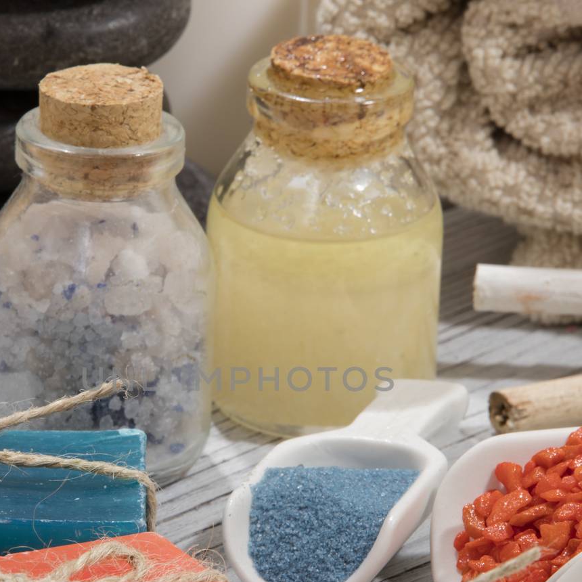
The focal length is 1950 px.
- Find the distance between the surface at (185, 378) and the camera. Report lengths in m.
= 0.404
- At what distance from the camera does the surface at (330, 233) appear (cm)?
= 41.4
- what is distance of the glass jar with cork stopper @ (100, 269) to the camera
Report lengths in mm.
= 389
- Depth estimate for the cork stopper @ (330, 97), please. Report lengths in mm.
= 405
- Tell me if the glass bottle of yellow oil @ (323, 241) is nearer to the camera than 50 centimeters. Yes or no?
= Yes.
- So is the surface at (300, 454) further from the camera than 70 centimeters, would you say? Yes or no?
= No.
